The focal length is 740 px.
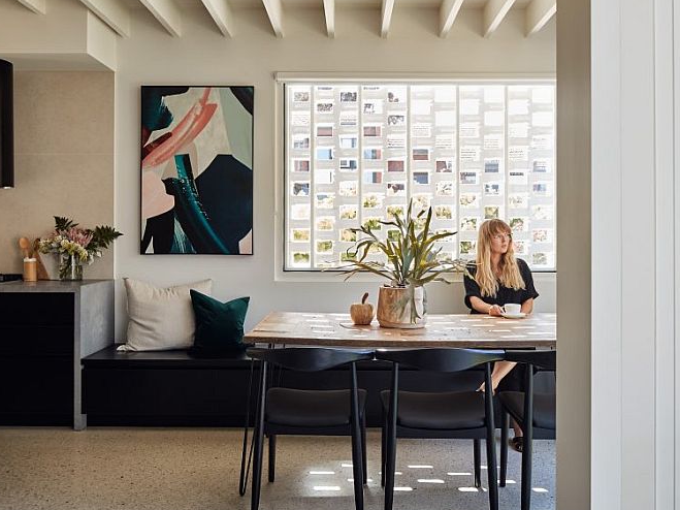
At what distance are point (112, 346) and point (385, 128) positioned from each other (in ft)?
8.81

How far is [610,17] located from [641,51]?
0.10 metres

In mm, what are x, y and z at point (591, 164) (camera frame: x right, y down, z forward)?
(528, -190, 1546)

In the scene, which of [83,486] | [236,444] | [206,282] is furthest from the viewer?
[206,282]

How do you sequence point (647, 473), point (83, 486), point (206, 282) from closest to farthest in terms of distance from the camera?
point (647, 473) < point (83, 486) < point (206, 282)

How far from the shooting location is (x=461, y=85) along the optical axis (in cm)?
580

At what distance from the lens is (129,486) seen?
393cm

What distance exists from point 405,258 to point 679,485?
236 centimetres

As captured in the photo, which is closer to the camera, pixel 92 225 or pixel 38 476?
pixel 38 476

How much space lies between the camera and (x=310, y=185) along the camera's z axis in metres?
5.88

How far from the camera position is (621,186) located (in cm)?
155

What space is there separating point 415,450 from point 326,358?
1.64 meters

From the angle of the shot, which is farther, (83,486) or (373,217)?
(373,217)

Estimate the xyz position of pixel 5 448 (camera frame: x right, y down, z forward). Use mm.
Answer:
(-2081, 1207, 4699)

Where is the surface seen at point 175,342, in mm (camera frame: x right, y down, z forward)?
(-1196, 637, 5474)

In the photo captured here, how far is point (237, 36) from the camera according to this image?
19.1 ft

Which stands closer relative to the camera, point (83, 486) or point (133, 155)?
point (83, 486)

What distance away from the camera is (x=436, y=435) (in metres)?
4.78

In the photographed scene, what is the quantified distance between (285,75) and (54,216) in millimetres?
2082

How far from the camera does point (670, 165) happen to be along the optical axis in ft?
5.08

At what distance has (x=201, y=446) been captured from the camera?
4.74 metres

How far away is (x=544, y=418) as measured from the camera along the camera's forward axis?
3.42 meters

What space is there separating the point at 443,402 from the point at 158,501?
149 centimetres
